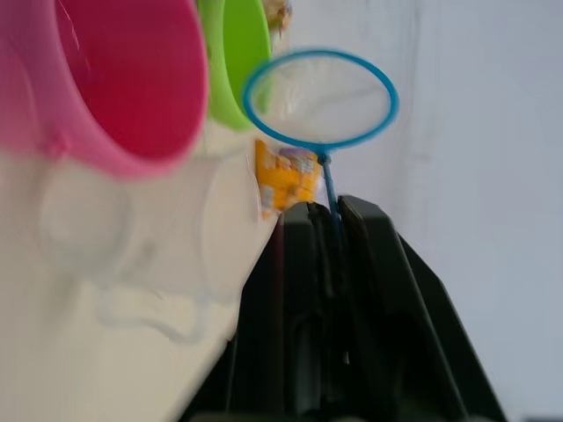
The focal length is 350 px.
The point at column 314, row 86 appears at a camera distance of 18.1 cm.
The depth of the point at column 259, row 32 exceeds that of the point at column 55, row 131 by 20.0 cm.
The camera sees the point at column 67, row 90 at a depth of 11.7 cm.
The estimated depth of the point at column 48, row 323 from the camera is 19.2 cm.
The estimated depth of the point at column 292, row 193 from the camera is 47.7 cm.
In this image, the depth of the point at column 33, row 243 is roughly 18.1 cm.
Measured point to point, the point at column 55, row 131 and the point at column 48, row 323 are 12.0 cm apart.
